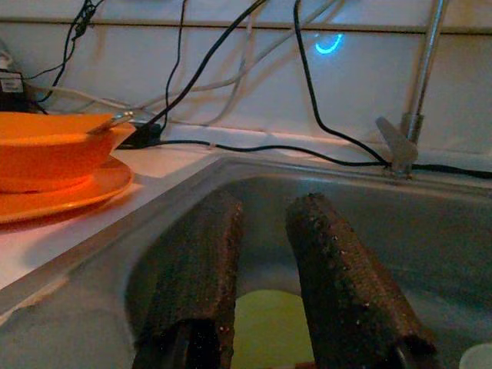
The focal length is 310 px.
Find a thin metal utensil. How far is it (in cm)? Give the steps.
Position in the image: (124, 117)
Edge pixels: (86, 133), (132, 113)
Apparent span = √((132 - 86)² + (133 - 113)²) = 50 px
Actual span ≈ 4.1 cm
Distance from the camera = focal length · actual span / apparent span = 310 · 4.1 / 50 = 25.4 cm
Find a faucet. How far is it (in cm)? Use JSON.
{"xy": [402, 141], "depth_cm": 39.3}
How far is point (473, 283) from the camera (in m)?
0.40
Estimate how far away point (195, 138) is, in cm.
53.9
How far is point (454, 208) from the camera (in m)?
0.39
